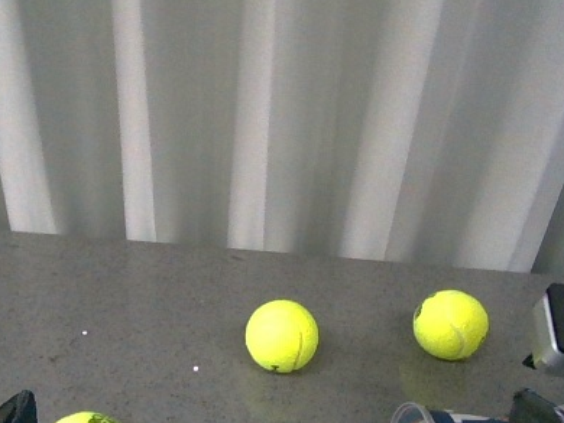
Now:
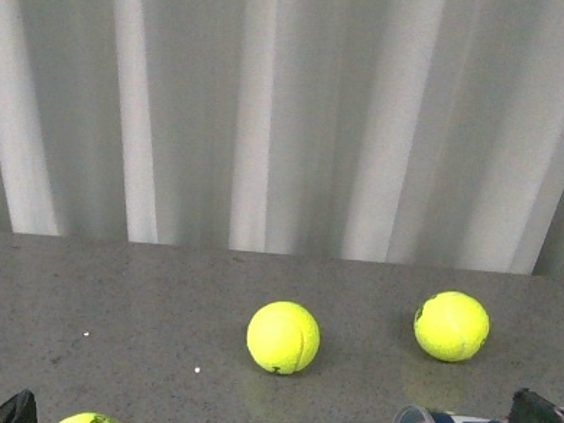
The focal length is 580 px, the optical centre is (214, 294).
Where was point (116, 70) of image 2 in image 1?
[114, 67]
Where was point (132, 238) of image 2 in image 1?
[130, 237]
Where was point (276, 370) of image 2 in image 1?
[275, 368]
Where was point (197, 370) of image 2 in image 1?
[195, 368]
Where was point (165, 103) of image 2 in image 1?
[163, 101]
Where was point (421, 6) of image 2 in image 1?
[420, 4]
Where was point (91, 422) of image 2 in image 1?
[89, 421]
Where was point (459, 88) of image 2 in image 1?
[458, 86]
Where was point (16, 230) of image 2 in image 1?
[14, 228]
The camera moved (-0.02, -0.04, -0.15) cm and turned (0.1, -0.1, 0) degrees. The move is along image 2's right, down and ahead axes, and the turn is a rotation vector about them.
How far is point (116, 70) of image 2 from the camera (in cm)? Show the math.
Same point in image 1: (114, 67)
Lens distortion: small
Without the rotation = (114, 67) rotated by (-0.1, 0.1, 0) degrees = (115, 68)
Parallax in y = 68 − 70 = -2 px, too small to triangulate
Depth ≈ 66.0 cm
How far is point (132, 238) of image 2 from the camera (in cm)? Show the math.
Same point in image 1: (130, 237)
Lens distortion: small
Without the rotation = (130, 237) rotated by (-0.1, 0.1, 0) degrees = (131, 238)
Parallax in x = 131 − 132 = -1 px, too small to triangulate
Depth ≈ 77.9 cm
